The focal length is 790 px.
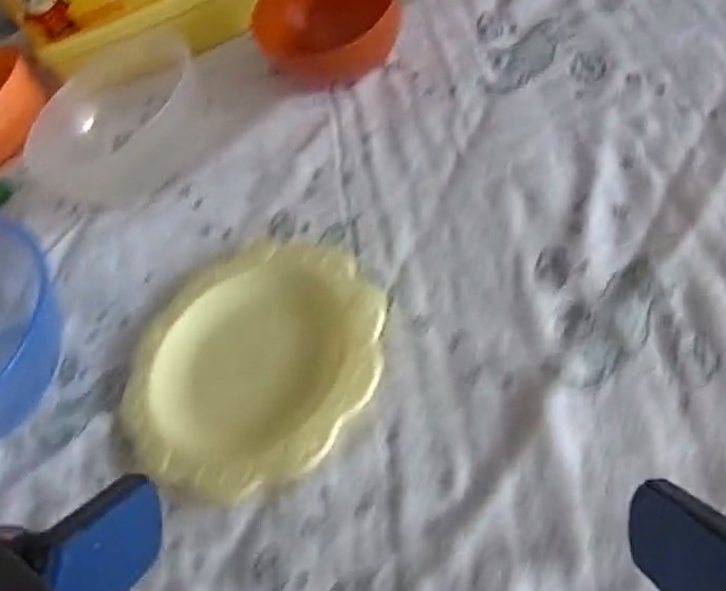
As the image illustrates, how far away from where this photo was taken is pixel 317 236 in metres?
0.292

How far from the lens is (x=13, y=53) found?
44.1 cm

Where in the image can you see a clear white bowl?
(113, 117)

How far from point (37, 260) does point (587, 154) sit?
0.208 meters

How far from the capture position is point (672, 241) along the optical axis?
0.231m

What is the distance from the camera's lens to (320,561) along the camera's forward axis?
0.214m

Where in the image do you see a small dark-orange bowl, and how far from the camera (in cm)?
(327, 13), 34.2 cm

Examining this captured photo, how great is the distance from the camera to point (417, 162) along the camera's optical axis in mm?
294

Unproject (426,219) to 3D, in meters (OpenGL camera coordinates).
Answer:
(0.022, 0.027, -0.276)

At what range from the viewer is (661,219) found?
237 millimetres

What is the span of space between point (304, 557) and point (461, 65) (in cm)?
20.6

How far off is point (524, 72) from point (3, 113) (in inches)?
11.44

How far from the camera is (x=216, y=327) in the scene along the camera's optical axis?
28.1cm

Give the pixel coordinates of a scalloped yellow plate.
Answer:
(255, 370)

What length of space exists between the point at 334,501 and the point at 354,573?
0.079 feet

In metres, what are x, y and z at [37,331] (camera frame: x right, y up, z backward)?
(-0.118, -0.013, -0.267)

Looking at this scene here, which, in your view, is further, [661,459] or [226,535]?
[226,535]

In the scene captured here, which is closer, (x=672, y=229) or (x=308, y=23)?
(x=672, y=229)

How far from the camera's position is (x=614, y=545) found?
18.4 centimetres

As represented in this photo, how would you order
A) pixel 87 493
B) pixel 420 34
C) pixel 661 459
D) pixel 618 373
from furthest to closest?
pixel 420 34 > pixel 87 493 > pixel 618 373 > pixel 661 459
